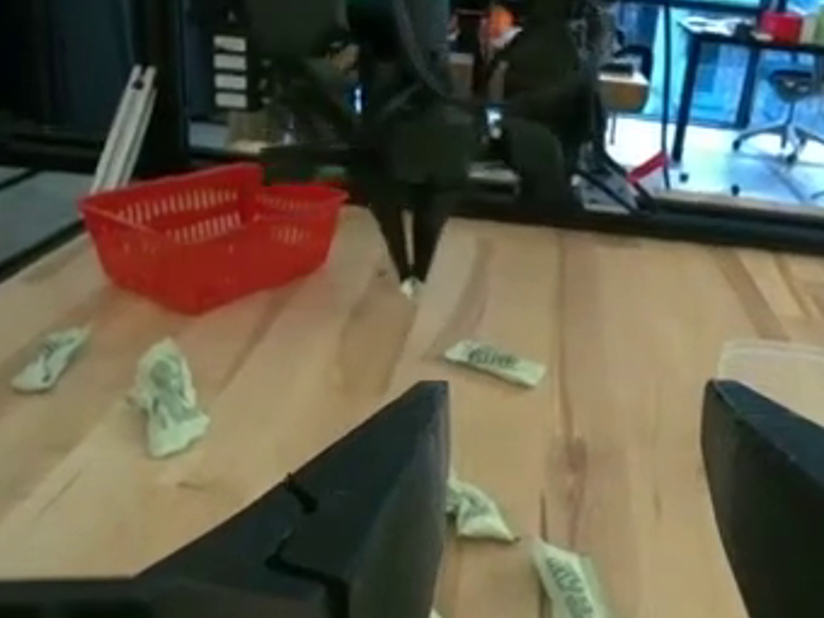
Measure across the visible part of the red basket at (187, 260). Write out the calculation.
Physical span: about 15.9 cm
Edge pixels: (101, 262), (338, 213)
Span in pixels = sqrt((338 - 101)^2 + (262 - 213)^2) = 242 px
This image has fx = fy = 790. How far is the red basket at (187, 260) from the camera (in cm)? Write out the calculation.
Distance from the camera = focal length * physical span / span in pixels = 790 * 15.9 / 242 = 51.9 cm
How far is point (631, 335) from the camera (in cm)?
54.3
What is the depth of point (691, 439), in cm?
43.0
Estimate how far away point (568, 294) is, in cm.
59.4
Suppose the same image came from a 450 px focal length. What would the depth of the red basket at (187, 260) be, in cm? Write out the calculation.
Distance from the camera = focal length * physical span / span in pixels = 450 * 15.9 / 242 = 29.6 cm
